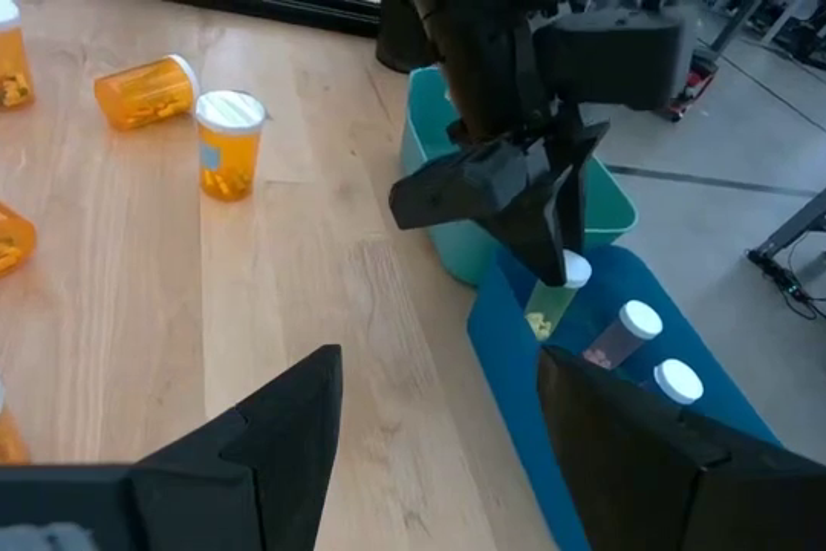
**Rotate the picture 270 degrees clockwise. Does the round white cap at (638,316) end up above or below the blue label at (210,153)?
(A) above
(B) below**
(A)

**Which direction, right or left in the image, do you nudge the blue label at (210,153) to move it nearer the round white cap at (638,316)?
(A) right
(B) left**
(A)

